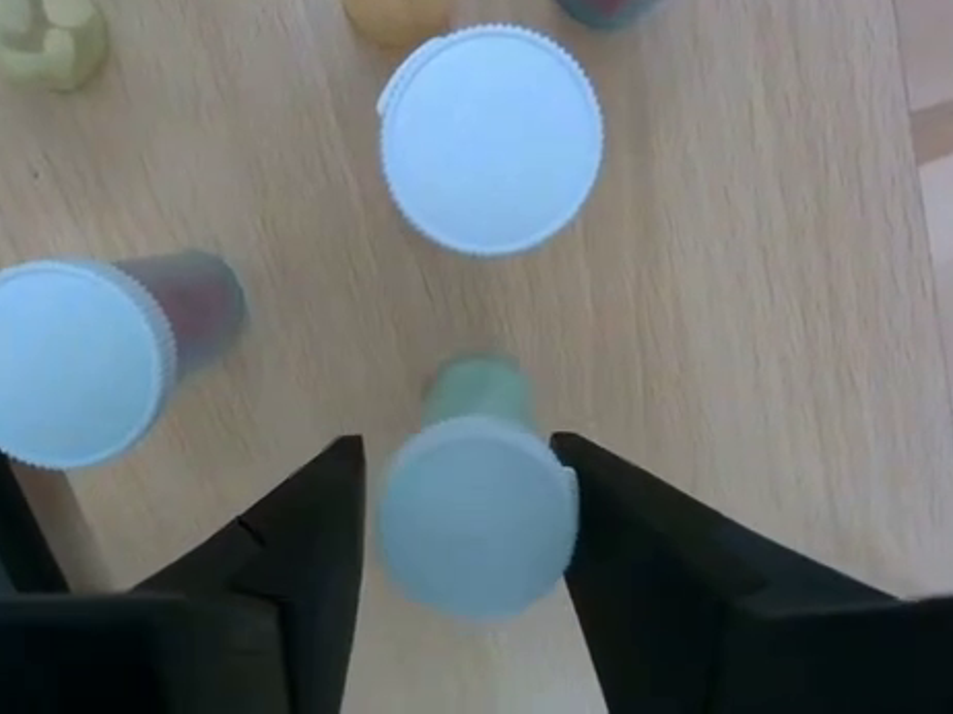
The distance separating the green medicine bottle from the fingertips is 2cm.
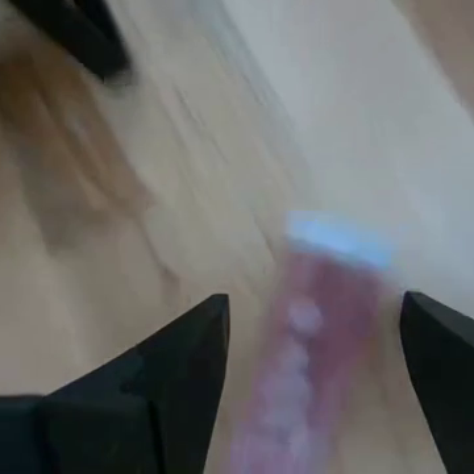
The distance separating the pink medicine bottle near (304, 328) from the fingertips is 1cm.
